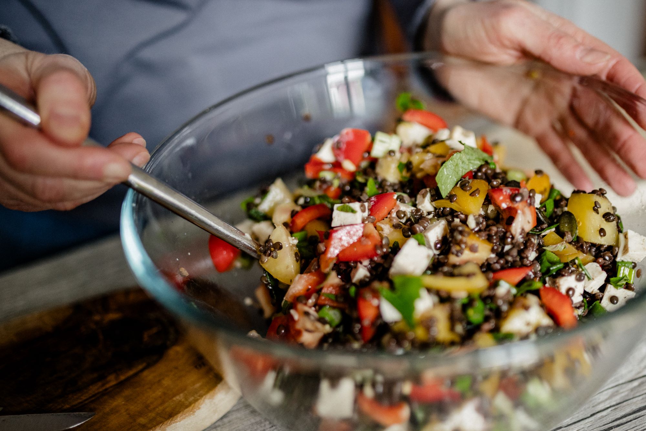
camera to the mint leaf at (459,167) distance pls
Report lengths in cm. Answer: 28.0 cm
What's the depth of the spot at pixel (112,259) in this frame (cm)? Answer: 39.1 cm
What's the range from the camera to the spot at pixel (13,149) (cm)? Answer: 20.3 cm
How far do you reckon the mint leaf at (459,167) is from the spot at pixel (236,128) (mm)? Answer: 145 mm
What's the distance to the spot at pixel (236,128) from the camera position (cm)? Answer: 35.0 cm
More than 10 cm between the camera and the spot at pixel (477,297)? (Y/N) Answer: Y
